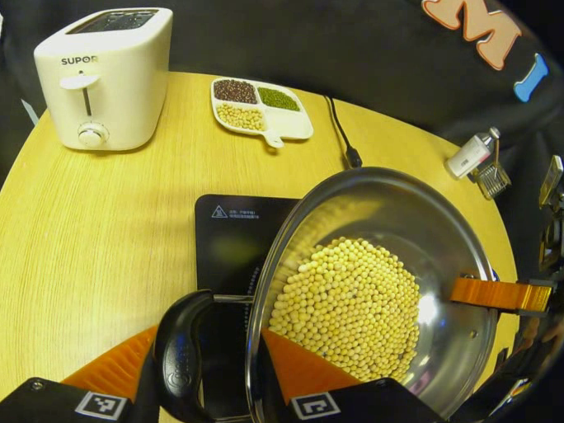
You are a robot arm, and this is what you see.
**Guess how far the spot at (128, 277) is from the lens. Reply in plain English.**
The estimated depth of the spot at (128, 277) from the camera is 7.3 inches.

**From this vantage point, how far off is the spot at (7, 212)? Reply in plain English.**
The range from the camera to the spot at (7, 212) is 6.0 inches.

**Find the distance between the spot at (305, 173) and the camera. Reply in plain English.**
The spot at (305, 173) appears at a camera distance of 12.9 inches.

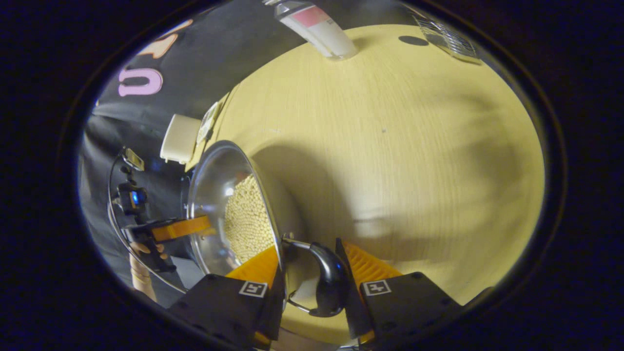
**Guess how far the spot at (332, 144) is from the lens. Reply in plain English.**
The estimated depth of the spot at (332, 144) from the camera is 7.2 inches.

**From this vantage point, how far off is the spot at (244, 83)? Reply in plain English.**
The range from the camera to the spot at (244, 83) is 14.5 inches.

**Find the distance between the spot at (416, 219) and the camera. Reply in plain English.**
The spot at (416, 219) appears at a camera distance of 4.8 inches.

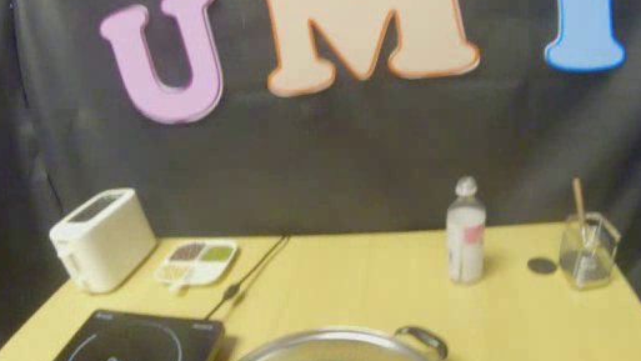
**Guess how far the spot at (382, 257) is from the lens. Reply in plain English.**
The estimated depth of the spot at (382, 257) from the camera is 29.9 inches.

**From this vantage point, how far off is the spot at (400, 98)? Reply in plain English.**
The range from the camera to the spot at (400, 98) is 27.2 inches.

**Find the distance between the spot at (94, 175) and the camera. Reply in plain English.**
The spot at (94, 175) appears at a camera distance of 35.4 inches.

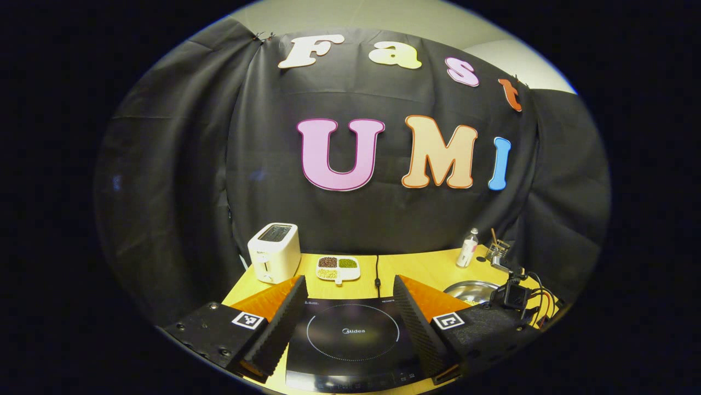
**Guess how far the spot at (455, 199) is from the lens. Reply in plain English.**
The estimated depth of the spot at (455, 199) from the camera is 26.8 inches.

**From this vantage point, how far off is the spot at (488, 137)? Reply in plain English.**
The range from the camera to the spot at (488, 137) is 23.8 inches.

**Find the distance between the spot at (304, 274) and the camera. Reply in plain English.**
The spot at (304, 274) appears at a camera distance of 22.0 inches.

